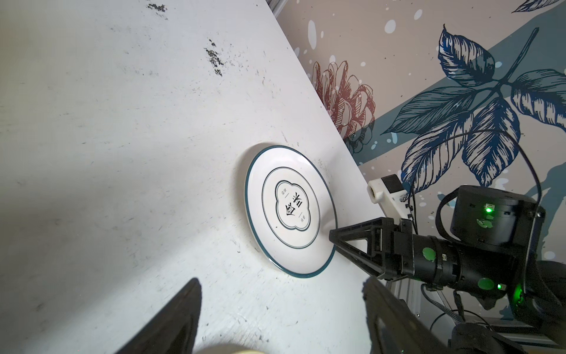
the white lettered-rim plate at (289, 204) L/R of the jaws - Right.
the white lettered-rim plate depth along approach from the jaw tips - 19 cm.
